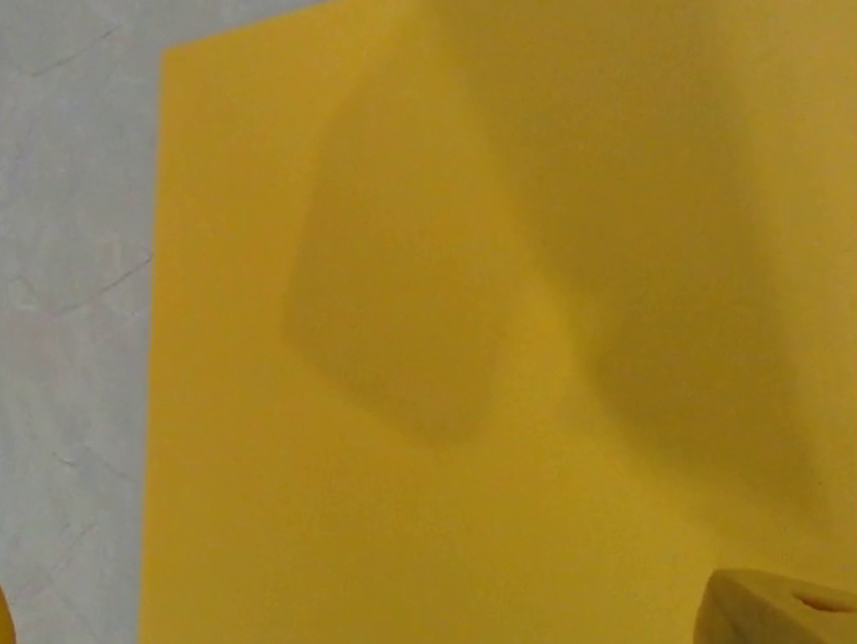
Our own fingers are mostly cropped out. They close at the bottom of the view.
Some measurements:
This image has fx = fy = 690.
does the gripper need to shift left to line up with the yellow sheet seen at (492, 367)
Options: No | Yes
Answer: No
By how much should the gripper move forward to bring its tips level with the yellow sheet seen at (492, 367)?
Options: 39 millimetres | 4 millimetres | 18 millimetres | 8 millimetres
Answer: 39 millimetres
